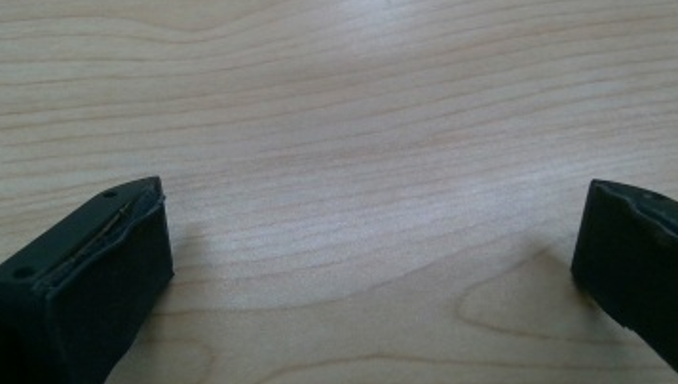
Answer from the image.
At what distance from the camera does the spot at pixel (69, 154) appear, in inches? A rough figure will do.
The camera is 5 in from the spot at pixel (69, 154).
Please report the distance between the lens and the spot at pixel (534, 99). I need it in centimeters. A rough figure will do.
Estimated at 13 cm.
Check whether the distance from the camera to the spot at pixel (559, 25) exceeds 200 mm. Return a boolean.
false
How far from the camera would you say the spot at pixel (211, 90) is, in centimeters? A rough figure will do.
The camera is 13 cm from the spot at pixel (211, 90).
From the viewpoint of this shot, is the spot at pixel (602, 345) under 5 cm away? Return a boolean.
false
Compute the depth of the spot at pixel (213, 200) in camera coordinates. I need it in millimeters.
113 mm from the camera.
